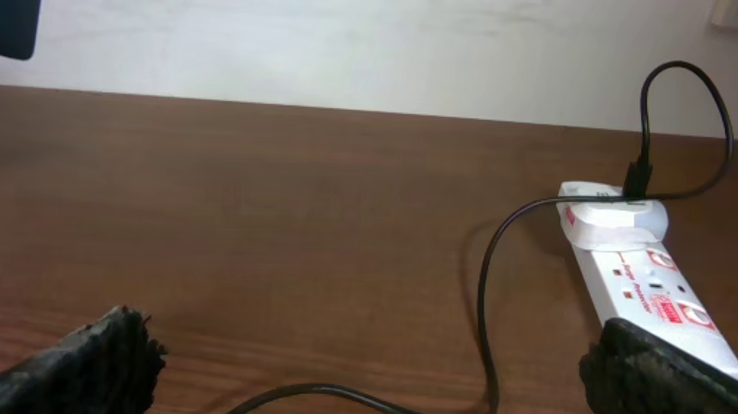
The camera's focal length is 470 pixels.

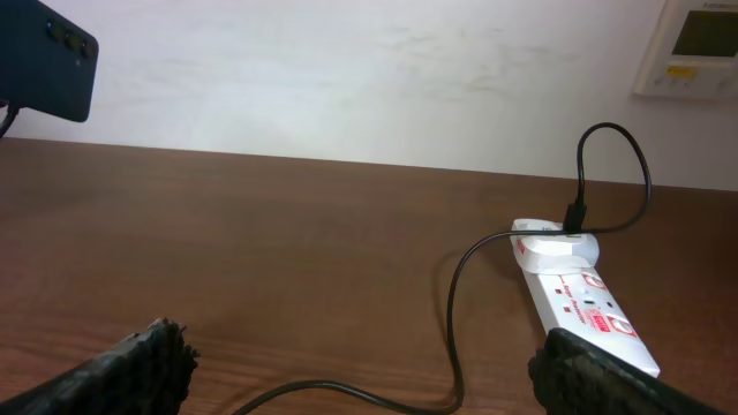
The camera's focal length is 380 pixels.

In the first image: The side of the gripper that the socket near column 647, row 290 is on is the right.
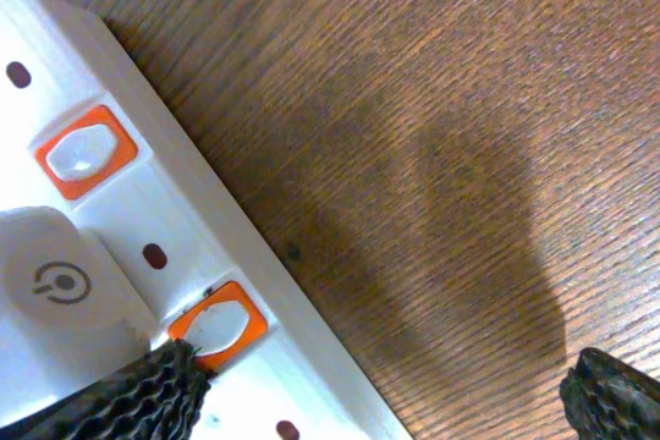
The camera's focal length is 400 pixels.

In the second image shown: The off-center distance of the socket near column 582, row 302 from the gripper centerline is 183 mm right.
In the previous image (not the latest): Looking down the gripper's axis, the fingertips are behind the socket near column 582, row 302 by 183 mm.
